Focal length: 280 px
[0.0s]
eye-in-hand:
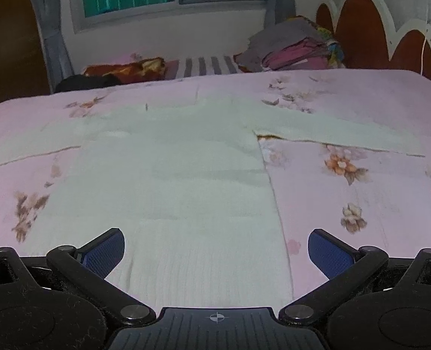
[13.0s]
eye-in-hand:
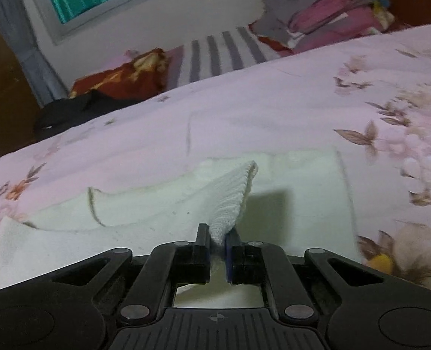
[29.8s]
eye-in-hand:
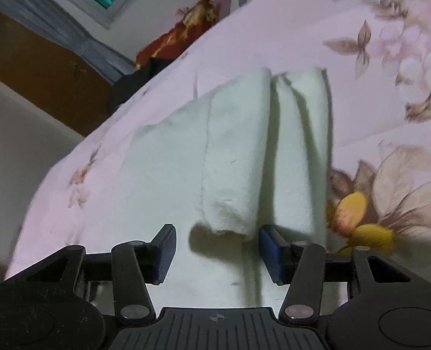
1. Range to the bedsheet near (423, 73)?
The camera is 0.136 meters from the bedsheet near (423, 73).
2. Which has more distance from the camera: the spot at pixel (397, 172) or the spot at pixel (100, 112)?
My answer is the spot at pixel (100, 112).
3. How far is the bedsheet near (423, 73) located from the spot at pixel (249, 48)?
roughly 0.208 meters
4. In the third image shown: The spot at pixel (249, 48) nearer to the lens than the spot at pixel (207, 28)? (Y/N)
Y
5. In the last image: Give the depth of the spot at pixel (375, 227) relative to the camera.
0.129 meters or so.
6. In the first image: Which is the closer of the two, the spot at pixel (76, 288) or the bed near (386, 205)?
I'd say the spot at pixel (76, 288).
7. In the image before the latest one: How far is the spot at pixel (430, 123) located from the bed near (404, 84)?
Looks like 0.084 meters.
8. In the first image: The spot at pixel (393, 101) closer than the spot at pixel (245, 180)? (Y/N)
N
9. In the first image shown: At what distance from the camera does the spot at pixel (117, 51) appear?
The depth is 1.999 meters.
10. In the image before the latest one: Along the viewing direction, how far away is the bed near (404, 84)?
Approximately 0.287 meters.
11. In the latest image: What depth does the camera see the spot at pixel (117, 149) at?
The depth is 0.443 meters.
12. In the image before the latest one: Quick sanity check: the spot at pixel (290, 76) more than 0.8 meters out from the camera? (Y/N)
N
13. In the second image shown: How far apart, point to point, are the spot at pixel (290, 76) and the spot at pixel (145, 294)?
About 0.377 meters.
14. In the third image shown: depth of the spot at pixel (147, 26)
It's 1.709 meters away.
